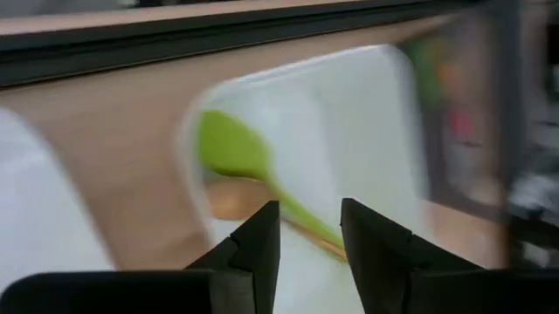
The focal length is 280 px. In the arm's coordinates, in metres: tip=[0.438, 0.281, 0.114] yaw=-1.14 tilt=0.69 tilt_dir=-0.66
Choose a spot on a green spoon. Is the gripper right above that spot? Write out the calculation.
Green spoon: at (236, 153)
Going straight down, the gripper lands at: (210, 182)
Error right in the picture ≈ 0.014 m
Error up in the picture ≈ 0.020 m
Picture right, in the arm's axes = (cos(yaw), sin(yaw)) = (cos(-1.14), sin(-1.14)) = (0.418, -0.909)
Picture up, in the arm's axes = (-sin(yaw), cos(yaw)) = (0.909, 0.418)
Move = error right · picture right + error up · picture up = 0.014 · (0.418, -0.909) + 0.020 · (0.909, 0.418) = (0.024, -0.004) m
Goal = tip + move = (0.438, 0.281) + (0.024, -0.004) = (0.462, 0.277) m
Distance to move = √(0.024² + (-0.004)²) = 0.024 m
Lined up (within 0.02 m)? 0.024 ≥ 0.02, so no
